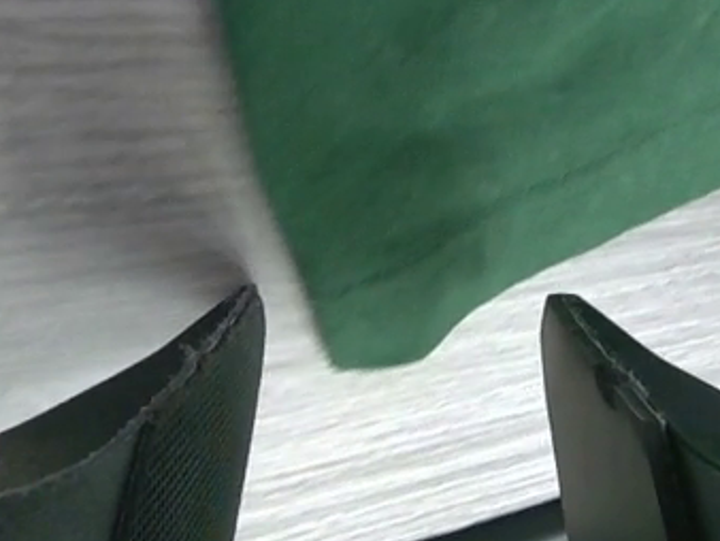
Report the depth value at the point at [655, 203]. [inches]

The depth is 7.1 in.

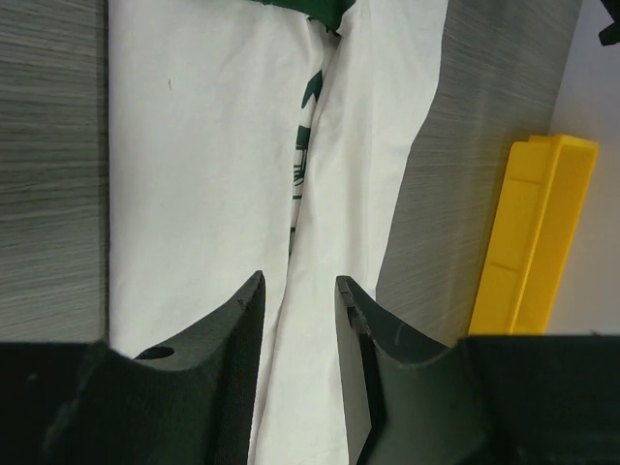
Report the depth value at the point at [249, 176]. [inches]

The depth is 9.1 in.

